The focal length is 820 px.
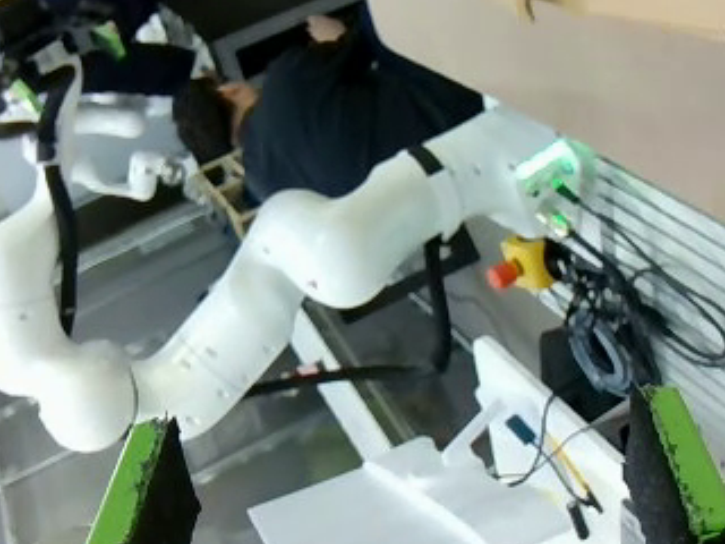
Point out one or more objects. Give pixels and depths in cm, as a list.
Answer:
- red button (504, 273): 122.0 cm

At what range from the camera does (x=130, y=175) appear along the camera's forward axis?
281.1 centimetres

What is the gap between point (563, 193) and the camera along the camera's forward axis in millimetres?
1020

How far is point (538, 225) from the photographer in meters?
1.076

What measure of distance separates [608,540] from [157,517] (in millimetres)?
1194

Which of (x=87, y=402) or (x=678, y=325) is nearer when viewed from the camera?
(x=87, y=402)

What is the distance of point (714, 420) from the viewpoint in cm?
100.7

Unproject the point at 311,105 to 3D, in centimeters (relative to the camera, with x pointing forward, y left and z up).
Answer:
(192.1, 12.1, 39.2)

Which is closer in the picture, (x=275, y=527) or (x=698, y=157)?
(x=698, y=157)

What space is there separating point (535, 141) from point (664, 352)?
1.086ft

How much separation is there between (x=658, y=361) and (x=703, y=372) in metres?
0.088

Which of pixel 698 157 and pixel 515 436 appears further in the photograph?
pixel 515 436

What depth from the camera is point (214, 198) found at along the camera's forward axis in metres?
4.973

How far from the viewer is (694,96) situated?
57.6cm

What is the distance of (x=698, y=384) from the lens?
100.5cm

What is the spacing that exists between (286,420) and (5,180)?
11.442 ft

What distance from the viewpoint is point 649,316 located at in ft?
3.411

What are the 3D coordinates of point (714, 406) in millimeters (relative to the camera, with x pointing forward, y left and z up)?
(990, -452, -177)
